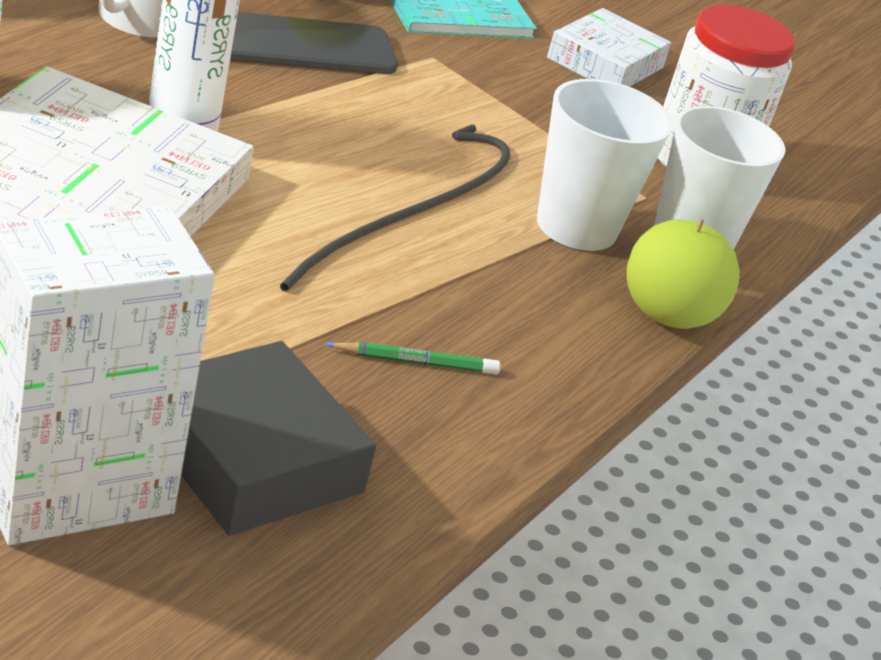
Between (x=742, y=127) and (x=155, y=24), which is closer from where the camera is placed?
(x=742, y=127)

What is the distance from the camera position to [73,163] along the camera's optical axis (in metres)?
1.174

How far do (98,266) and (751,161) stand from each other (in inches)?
23.16

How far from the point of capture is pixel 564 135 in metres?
1.230

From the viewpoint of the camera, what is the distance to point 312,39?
143.7cm

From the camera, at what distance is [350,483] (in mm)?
1002

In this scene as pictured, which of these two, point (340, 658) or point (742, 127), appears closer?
point (340, 658)

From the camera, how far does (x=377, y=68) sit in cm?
142.7

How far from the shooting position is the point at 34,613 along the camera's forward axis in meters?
0.888

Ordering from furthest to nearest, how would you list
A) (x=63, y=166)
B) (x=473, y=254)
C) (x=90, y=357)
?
(x=473, y=254) > (x=63, y=166) > (x=90, y=357)

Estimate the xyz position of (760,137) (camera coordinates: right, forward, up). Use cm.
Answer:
(23.4, 126.9, 14.1)

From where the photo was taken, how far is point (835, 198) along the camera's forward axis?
1.434 meters

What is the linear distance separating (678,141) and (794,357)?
1.203 meters

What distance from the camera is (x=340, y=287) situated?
1.175 metres

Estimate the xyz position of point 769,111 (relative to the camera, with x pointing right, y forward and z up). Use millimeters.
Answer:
(260, 1372, 173)

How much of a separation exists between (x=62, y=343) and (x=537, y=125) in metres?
0.654

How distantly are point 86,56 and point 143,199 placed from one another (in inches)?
9.75
